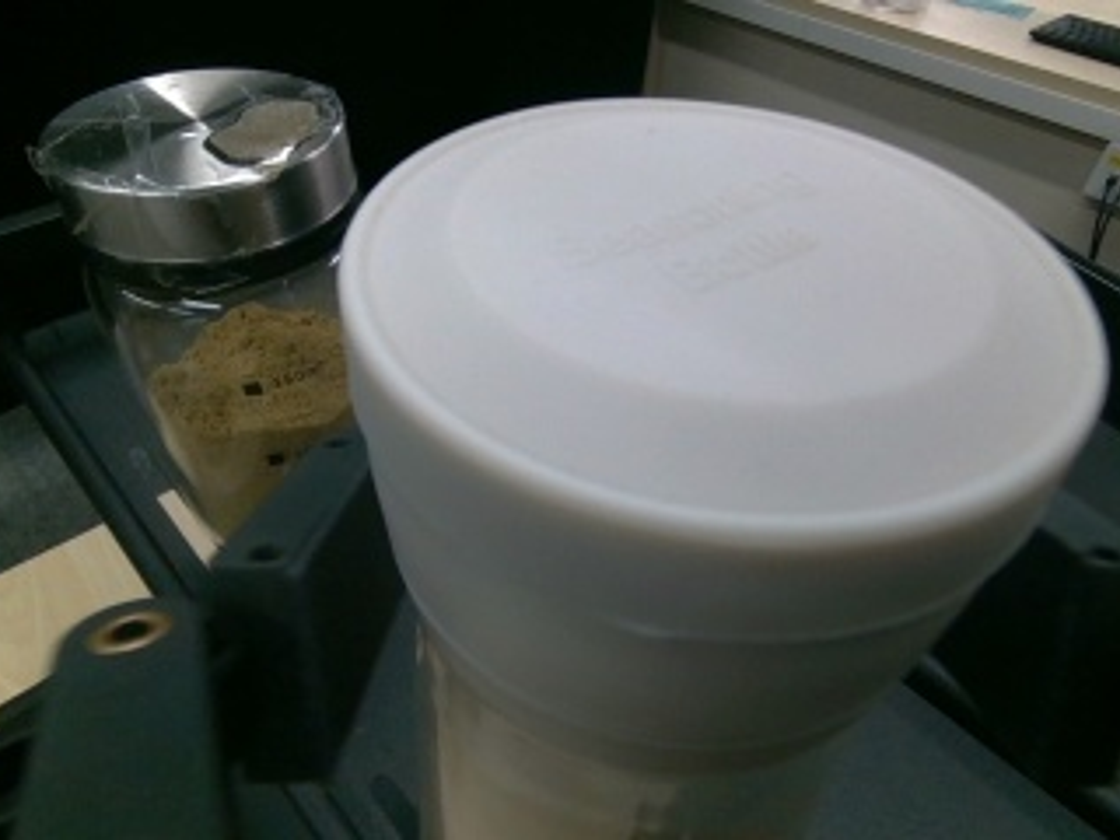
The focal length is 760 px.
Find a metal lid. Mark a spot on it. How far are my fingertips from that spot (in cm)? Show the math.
Where the fingertips would meet: pixel (636, 463), depth ≈ 11.2 cm
Metal lid: pixel (194, 166), depth ≈ 14.4 cm
Ahead = object depth − fingertip depth = 14.4 − 11.2 = 3.2 cm
Right of the fingertips ≈ -8.1 cm
Down from the fingertips ≈ -5.5 cm
Total distance = √(ahead² + right² + down²) = √(3.2² + (-8.1)² + (-5.5)²) = 10.3 cm
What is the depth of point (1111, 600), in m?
0.070
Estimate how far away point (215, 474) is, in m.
0.185
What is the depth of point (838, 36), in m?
1.185
